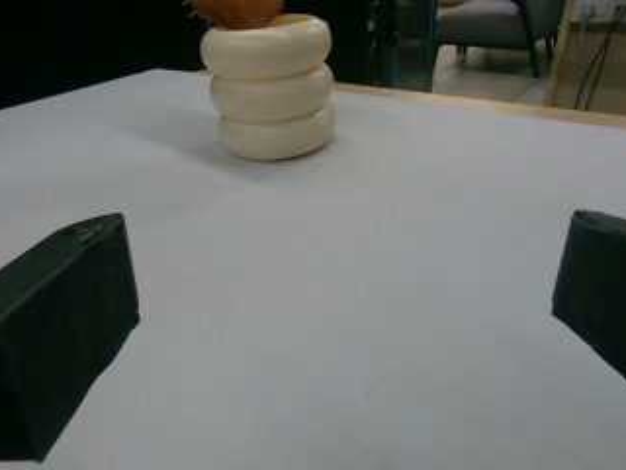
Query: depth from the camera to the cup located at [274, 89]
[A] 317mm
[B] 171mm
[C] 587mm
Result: A
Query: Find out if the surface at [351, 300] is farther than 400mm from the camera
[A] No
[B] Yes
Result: A
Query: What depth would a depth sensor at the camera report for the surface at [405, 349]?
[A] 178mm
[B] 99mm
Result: A
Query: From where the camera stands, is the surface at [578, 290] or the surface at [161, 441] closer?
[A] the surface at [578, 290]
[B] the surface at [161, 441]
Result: A
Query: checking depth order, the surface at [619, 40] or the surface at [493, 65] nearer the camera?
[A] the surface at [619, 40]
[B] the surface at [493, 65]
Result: A
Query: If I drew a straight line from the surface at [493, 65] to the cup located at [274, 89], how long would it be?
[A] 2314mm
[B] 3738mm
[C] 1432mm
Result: B
